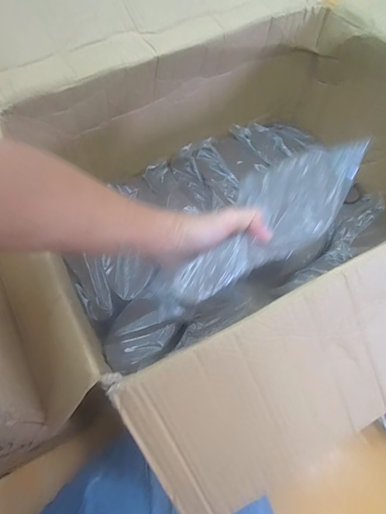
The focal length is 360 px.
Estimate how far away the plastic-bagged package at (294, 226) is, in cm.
36.1
